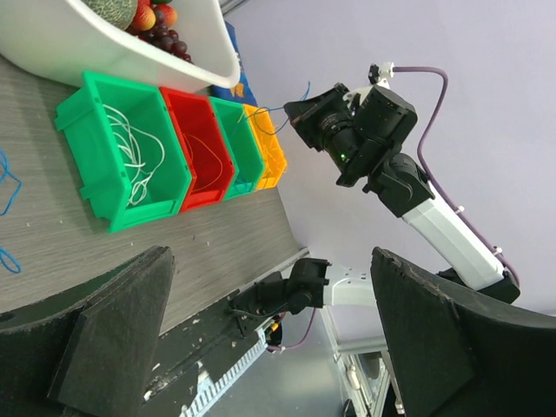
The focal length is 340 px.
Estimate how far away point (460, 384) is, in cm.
7.7
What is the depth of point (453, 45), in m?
0.761
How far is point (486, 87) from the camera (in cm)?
74.3
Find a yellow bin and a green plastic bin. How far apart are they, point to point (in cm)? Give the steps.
Yellow bin: at (261, 125), depth ≈ 80.1 cm
Green plastic bin: at (83, 122), depth ≈ 39.3 cm
Difference in the image plane ≈ 21.1 cm
Depth difference = 80.1 − 39.3 = 40.8 cm
Distance = √(difference in the image plane² + depth difference²) = √(21.1² + 40.8²) = 45.9 cm
